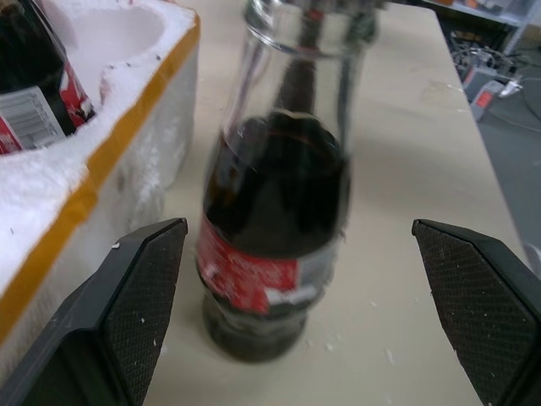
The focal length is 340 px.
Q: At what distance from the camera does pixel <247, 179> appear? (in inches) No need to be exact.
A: 4 in
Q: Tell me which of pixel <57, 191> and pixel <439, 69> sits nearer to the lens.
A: pixel <57, 191>
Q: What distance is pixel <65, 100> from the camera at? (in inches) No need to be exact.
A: 5 in
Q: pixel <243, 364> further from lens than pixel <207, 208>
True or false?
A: true
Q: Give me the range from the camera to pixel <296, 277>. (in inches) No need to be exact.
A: 5 in
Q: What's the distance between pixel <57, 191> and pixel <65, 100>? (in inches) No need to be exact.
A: 2 in
